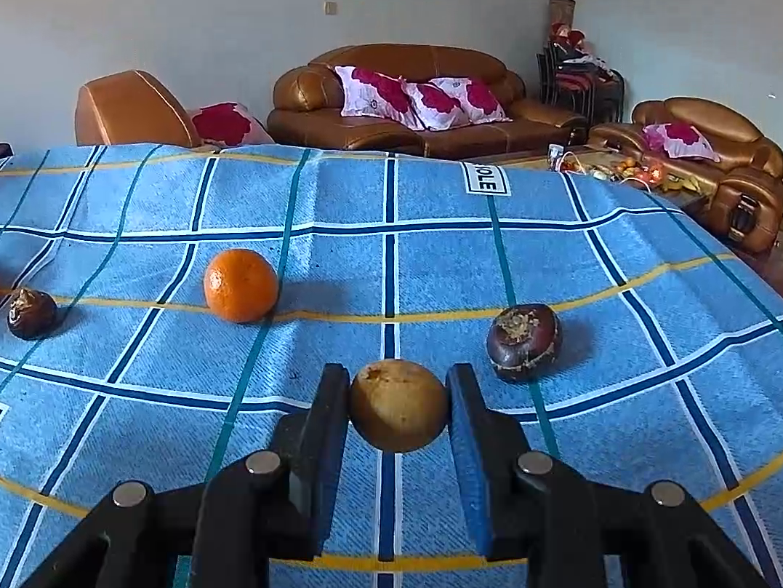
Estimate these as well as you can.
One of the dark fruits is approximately 4.1 cm in width.
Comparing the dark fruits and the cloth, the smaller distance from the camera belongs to the dark fruits.
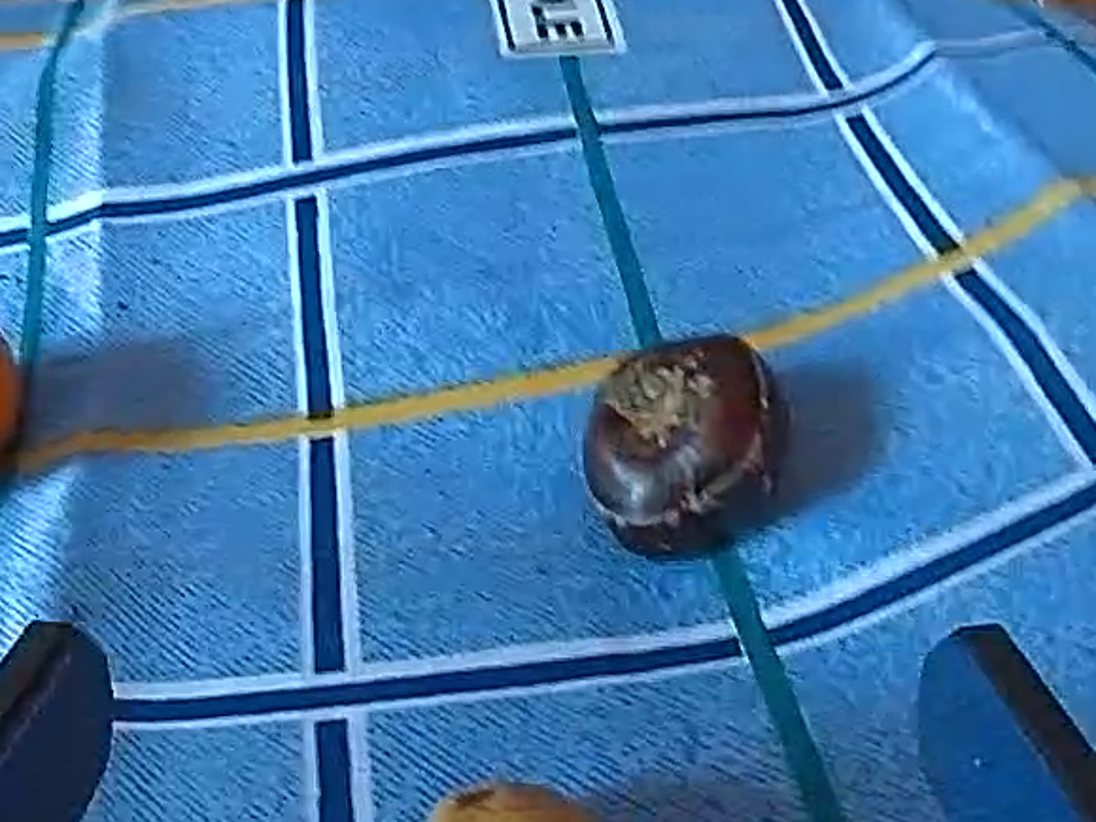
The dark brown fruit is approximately 4.0 cm in width.
